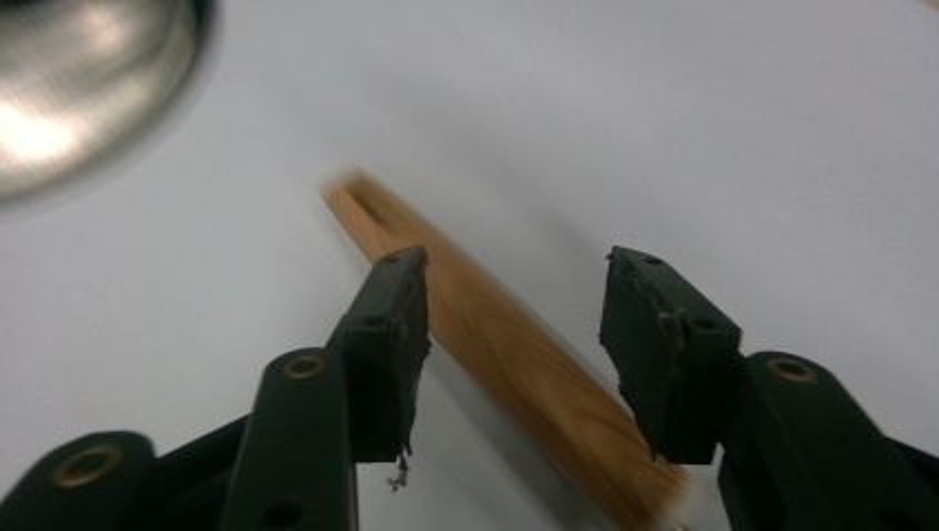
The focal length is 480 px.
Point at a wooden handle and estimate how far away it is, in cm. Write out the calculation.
Location: (483, 328)
Edges: (472, 375), (530, 317)
Span in pixels = sqrt((530 - 472)**2 + (375 - 317)**2) = 82 px
Physical span ~ 2.2 cm
Depth = focal length * physical span / span in pixels = 480 * 2.2 / 82 = 12.9 cm
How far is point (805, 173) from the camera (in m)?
0.16
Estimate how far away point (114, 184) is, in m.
0.15
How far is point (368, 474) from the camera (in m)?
0.12
